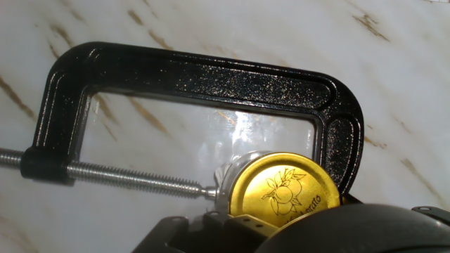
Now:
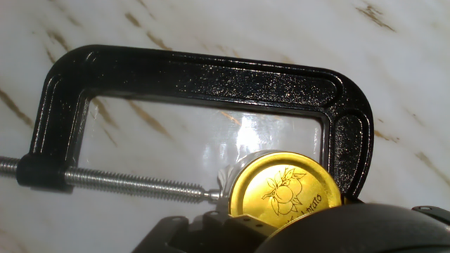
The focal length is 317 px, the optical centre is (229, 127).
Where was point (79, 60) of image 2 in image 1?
[82, 56]
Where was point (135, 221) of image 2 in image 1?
[134, 213]
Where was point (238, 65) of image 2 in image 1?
[236, 67]
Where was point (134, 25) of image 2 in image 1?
[137, 23]
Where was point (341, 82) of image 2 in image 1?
[335, 86]
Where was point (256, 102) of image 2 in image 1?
[254, 104]
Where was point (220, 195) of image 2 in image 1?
[216, 191]
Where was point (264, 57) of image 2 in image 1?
[261, 60]
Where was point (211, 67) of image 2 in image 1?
[211, 67]
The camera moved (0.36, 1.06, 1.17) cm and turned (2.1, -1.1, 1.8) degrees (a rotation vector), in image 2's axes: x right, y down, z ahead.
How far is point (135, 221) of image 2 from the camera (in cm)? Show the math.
Match in image 1: (134, 213)
Lens distortion: small
Corrected for the turn = (134, 213) rotated by (-2.1, 1.1, -1.8) degrees = (143, 228)
Shift in x = 143 - 135 = 8 px, too small to triangulate
Estimated depth ≈ 28.2 cm
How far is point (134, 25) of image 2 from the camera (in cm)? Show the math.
Match in image 1: (137, 23)
Lens distortion: small
Corrected for the turn = (137, 23) rotated by (-2.1, 1.1, -1.8) degrees = (142, 39)
Shift in y = 39 - 25 = 14 px
Pixels from centre = 39 - 127 = -88 px
Depth = (focal length · move down - pixels from centre · move ahead) / shift = (317 · 1.06 - (-88) · 1.17) / 14 = (336.02 - (-102.96)) / 14 = 438.98 / 14 = 31.4 cm
